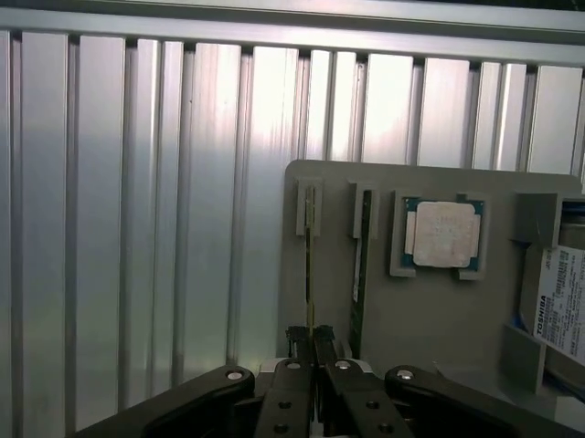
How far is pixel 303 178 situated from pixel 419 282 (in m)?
0.110

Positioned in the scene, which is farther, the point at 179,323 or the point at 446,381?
the point at 179,323

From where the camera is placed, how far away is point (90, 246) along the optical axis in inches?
10.14

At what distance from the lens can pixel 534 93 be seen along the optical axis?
25.2cm

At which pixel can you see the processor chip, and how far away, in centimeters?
[442, 234], 23.7 centimeters

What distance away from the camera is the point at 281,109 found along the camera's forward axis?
25.2 cm

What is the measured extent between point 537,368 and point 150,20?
1.118ft

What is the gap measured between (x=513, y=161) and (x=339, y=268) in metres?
0.145

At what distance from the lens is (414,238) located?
238 millimetres

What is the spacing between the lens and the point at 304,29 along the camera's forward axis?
248 mm

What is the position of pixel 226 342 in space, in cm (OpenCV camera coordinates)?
(-4.8, 8.7, 26.2)

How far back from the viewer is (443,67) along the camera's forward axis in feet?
0.819

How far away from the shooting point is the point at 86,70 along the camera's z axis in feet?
0.819

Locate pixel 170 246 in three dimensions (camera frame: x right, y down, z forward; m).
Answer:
(-0.087, 0.017, 0.258)

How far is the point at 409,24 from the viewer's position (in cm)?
24.8

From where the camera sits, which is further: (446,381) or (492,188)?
(492,188)

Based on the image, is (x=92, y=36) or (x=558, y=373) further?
(x=92, y=36)

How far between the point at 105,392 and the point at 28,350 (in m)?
0.064
